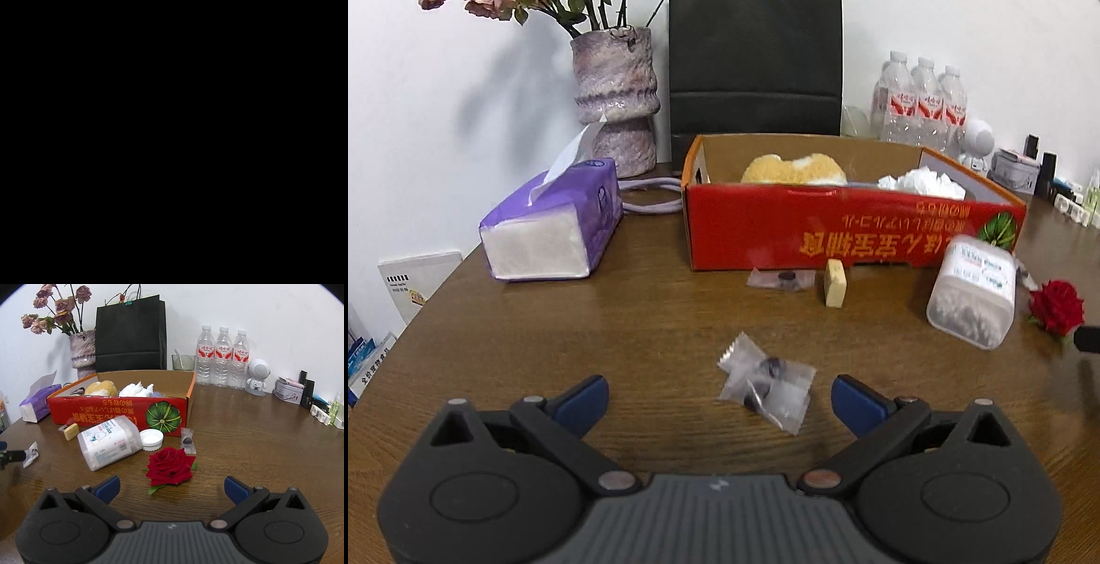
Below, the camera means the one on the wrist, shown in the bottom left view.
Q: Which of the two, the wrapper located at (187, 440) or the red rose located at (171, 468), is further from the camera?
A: the wrapper
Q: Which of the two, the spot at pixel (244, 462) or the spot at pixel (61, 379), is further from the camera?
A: the spot at pixel (61, 379)
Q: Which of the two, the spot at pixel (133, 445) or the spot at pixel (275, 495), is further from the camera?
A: the spot at pixel (133, 445)
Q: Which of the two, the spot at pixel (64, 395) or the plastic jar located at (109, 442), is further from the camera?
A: the spot at pixel (64, 395)
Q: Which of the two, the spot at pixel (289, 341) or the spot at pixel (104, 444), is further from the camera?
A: the spot at pixel (289, 341)
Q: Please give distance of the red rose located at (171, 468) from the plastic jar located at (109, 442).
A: ~88 millimetres
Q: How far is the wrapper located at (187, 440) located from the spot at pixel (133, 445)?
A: ~87 millimetres
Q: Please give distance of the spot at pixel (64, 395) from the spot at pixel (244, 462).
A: ~438 millimetres
